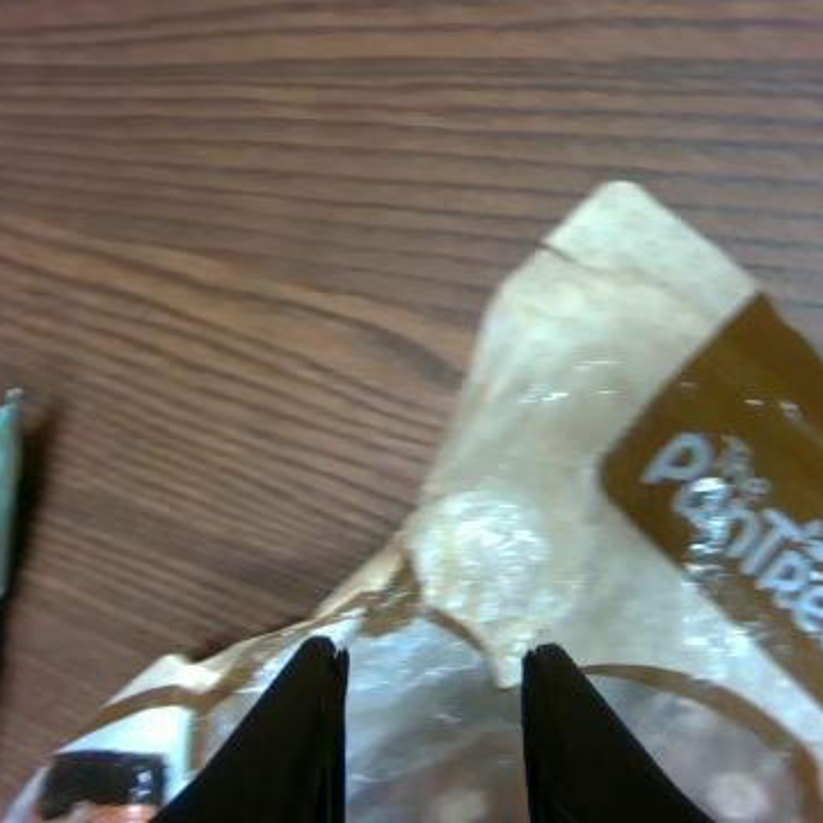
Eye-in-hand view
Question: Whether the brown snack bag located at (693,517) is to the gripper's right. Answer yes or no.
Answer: Yes

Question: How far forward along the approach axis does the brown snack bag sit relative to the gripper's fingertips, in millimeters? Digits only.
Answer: 55

